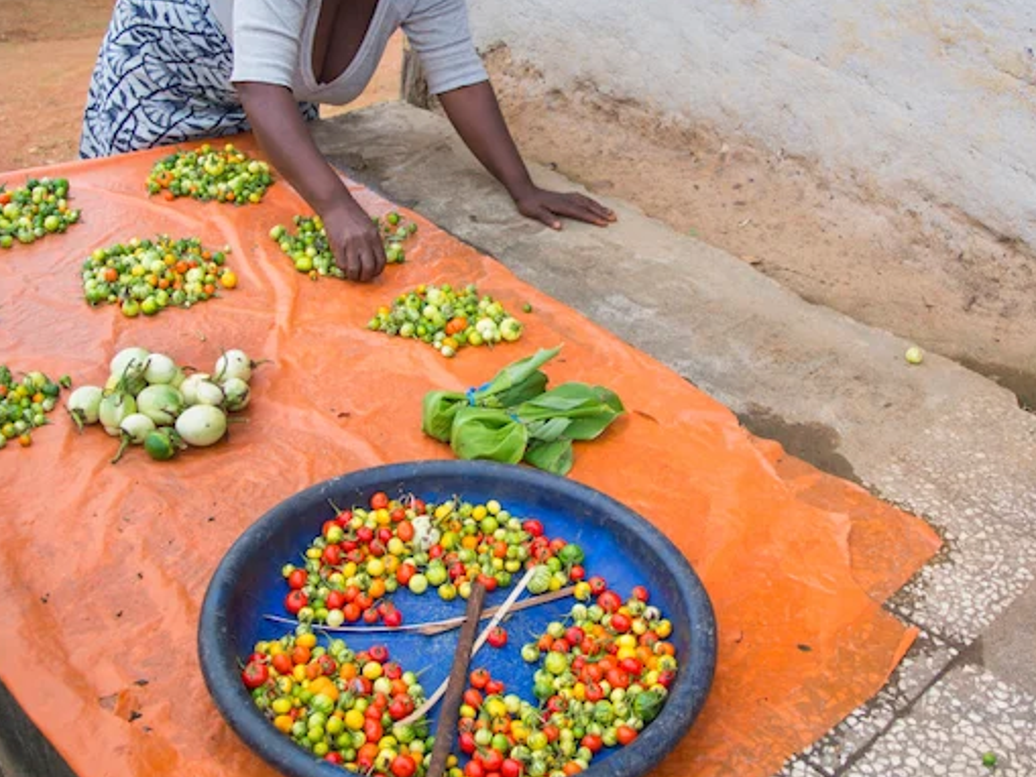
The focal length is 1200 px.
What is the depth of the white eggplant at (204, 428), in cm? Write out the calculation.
Opposite edges: (173, 426), (228, 426)
True size ~ 11.6 cm
Apparent size = 228 - 173 = 55 px
Depth = focal length * true size / apparent size = 1200 * 11.6 / 55 = 253.1 cm
